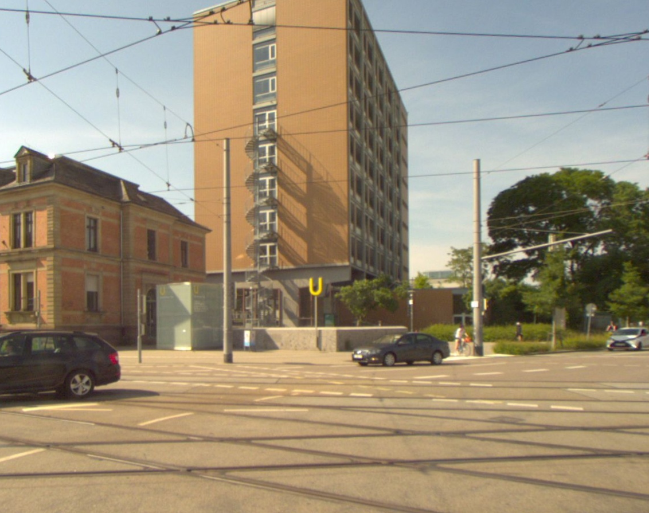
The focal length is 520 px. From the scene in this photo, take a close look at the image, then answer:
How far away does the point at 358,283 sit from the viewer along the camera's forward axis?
53581 millimetres

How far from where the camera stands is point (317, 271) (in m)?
55.9

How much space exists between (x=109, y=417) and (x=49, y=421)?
104cm

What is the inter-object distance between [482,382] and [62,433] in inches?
462

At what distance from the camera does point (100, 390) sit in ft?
34.2

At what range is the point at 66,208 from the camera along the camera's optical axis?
3261 centimetres

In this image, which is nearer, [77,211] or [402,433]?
[402,433]

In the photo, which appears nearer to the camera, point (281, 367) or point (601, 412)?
point (601, 412)

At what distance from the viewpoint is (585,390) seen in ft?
45.4

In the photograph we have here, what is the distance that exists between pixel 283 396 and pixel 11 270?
2898cm

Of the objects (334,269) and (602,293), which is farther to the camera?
(602,293)

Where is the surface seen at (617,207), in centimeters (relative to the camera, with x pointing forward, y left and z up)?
(6258, -2914, 444)

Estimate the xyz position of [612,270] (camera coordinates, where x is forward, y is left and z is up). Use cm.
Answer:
(6286, -2935, -207)

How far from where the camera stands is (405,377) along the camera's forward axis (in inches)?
676

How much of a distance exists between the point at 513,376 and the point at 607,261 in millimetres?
49960

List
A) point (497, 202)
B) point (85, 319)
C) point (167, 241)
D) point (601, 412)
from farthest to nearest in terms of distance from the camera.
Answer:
point (497, 202) > point (167, 241) > point (85, 319) > point (601, 412)

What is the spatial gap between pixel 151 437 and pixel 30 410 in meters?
3.81

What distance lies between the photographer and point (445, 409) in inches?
413

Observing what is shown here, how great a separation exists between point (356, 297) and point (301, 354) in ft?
78.4

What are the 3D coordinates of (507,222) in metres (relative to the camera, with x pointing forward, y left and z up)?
(72.20, -21.60, 3.80)

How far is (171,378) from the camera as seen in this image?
51.6ft

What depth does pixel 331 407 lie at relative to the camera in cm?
1032

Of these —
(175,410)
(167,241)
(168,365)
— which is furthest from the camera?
(167,241)
